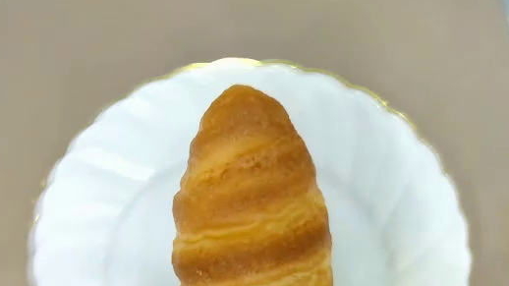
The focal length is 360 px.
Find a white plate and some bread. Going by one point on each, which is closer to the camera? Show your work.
White plate: at (104, 231), depth ≈ 14.6 cm
Bread: at (253, 244), depth ≈ 10.2 cm
Comparison: 10.2 < 14.6
Closer: bread
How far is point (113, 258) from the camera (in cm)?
14.9
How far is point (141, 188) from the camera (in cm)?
14.2
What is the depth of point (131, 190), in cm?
14.2
